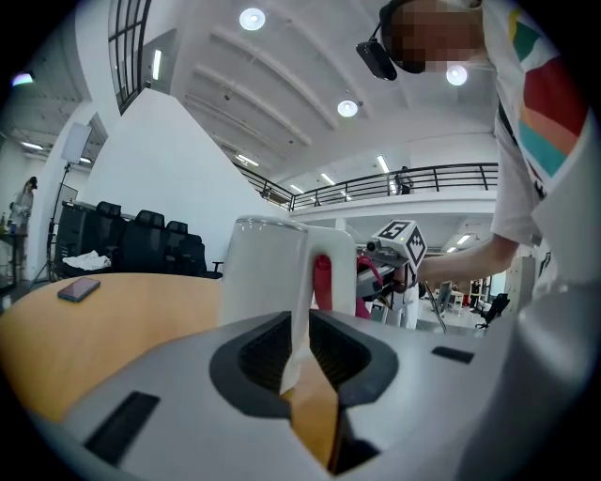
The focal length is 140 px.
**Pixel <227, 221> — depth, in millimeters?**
3030

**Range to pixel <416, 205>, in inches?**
120.3

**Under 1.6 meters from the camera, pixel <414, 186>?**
no

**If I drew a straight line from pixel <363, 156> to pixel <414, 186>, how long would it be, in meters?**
2.642

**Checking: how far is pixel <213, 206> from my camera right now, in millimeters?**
2736

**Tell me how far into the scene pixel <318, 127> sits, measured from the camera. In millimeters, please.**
5233

